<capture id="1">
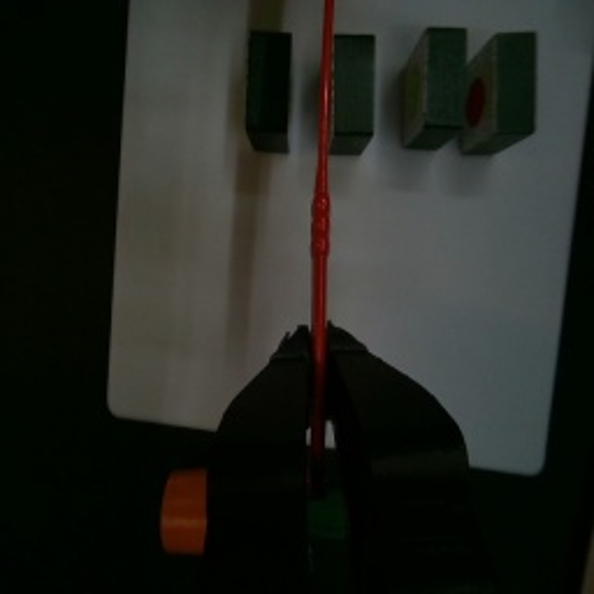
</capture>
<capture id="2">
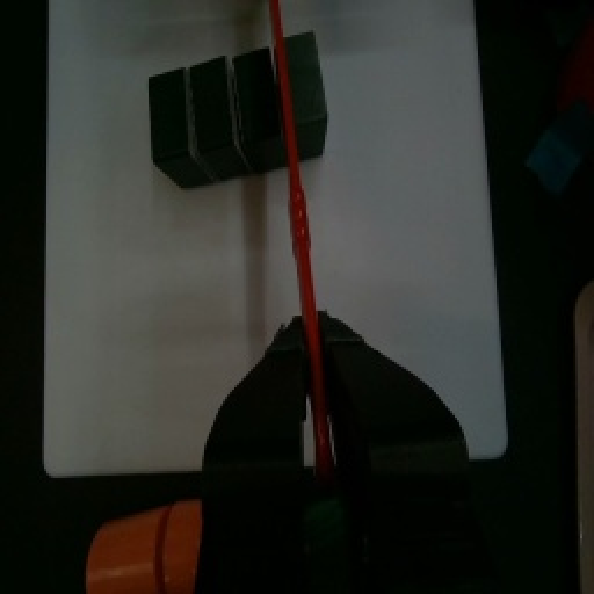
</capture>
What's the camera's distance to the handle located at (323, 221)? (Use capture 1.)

around 11.6 centimetres

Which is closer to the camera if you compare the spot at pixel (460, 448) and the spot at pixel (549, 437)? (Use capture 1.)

the spot at pixel (460, 448)

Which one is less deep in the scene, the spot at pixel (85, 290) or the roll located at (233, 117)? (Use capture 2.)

the roll located at (233, 117)

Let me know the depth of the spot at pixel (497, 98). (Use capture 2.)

around 21.3 centimetres

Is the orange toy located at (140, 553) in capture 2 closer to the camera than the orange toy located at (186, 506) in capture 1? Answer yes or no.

yes

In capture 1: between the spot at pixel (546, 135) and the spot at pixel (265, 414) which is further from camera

the spot at pixel (546, 135)

